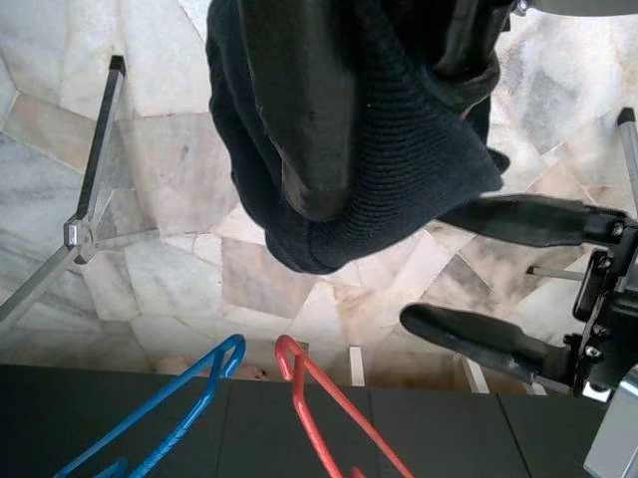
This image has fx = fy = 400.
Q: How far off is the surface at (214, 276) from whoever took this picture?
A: about 44.4 inches
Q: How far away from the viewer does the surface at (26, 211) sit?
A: about 38.7 inches
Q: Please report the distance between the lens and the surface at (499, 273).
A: about 45.2 inches
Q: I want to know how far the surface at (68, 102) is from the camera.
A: about 32.6 inches
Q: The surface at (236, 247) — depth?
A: about 42.1 inches
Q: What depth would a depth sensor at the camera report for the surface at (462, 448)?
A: about 39.3 inches
